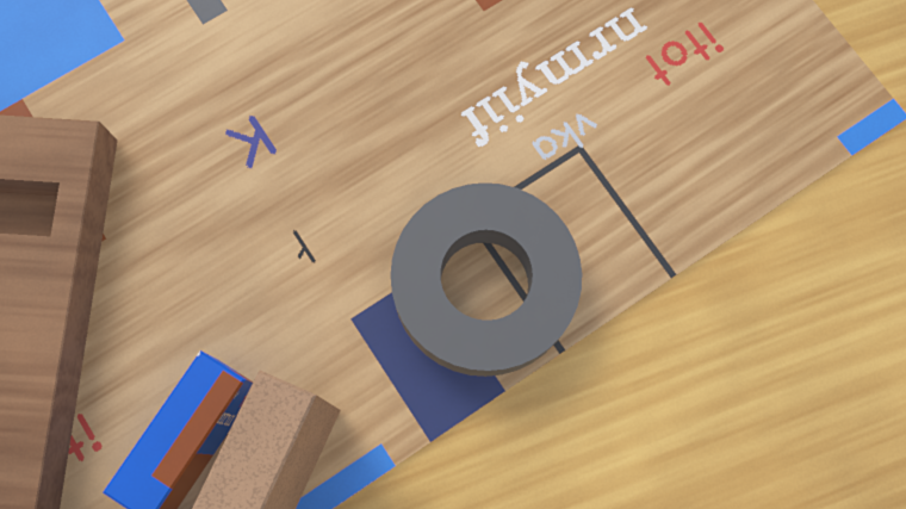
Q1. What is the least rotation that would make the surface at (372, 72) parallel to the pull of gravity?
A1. 90°.

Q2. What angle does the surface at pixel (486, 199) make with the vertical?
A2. 90°.

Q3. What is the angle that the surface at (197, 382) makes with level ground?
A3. 0°.

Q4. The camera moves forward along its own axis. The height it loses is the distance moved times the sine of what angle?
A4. 77°.

